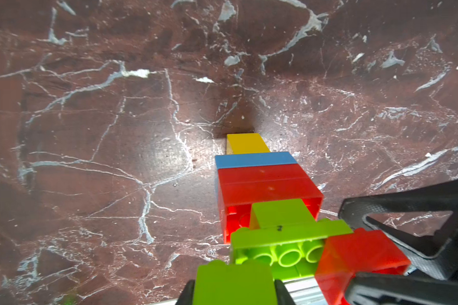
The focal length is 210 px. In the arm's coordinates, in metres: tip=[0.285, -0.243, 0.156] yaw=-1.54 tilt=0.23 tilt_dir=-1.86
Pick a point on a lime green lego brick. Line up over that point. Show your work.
Lime green lego brick: pixel (284, 212)
Spot straight below the gripper: (234, 288)
Offset right in the picture: about 0.034 m
Offset up in the picture: about 0.010 m
Picture right, in the arm's axes = (cos(yaw), sin(yaw)) = (cos(-1.54), sin(-1.54)) = (0.031, -1.000)
Picture up, in the arm's axes = (-sin(yaw), cos(yaw)) = (1.000, 0.031)
Move = offset right * picture right + offset up * picture up = 0.034 * (0.031, -1.000) + 0.010 * (1.000, 0.031) = (0.011, -0.034) m
Goal = tip + move = (0.285, -0.243) + (0.011, -0.034) = (0.296, -0.277) m
Distance to move = sqrt(0.011^2 + (-0.034)^2) = 0.036 m
Lined up before moving (within 0.02 m)? 0.036 >= 0.02, so no
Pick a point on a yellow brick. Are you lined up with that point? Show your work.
Yellow brick: pixel (242, 143)
Spot straight below the gripper: (234, 288)
Offset right in the picture: about 0.032 m
Offset up in the picture: about 0.010 m
Picture right, in the arm's axes = (cos(yaw), sin(yaw)) = (cos(-1.54), sin(-1.54)) = (0.031, -1.000)
Picture up, in the arm's axes = (-sin(yaw), cos(yaw)) = (1.000, 0.031)
Move = offset right * picture right + offset up * picture up = 0.032 * (0.031, -1.000) + 0.010 * (1.000, 0.031) = (0.011, -0.032) m
Goal = tip + move = (0.285, -0.243) + (0.011, -0.032) = (0.296, -0.275) m
Distance to move = sqrt(0.011^2 + (-0.032)^2) = 0.034 m
Lined up (within 0.02 m)? 0.034 >= 0.02, so no
